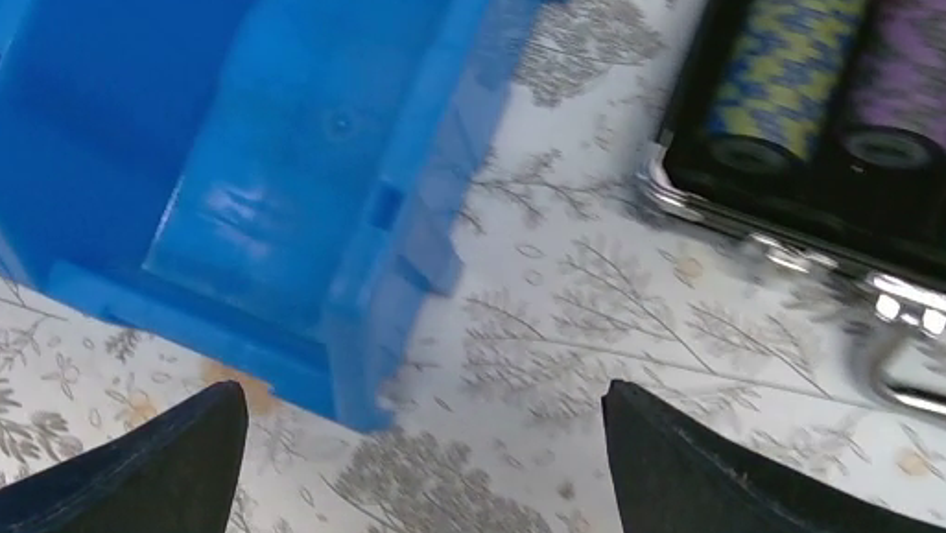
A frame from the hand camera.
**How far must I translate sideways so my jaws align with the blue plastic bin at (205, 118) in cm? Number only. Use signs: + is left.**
10.3

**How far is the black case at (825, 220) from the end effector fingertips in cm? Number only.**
17.2

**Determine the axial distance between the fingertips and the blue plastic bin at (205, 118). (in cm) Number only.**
19.7

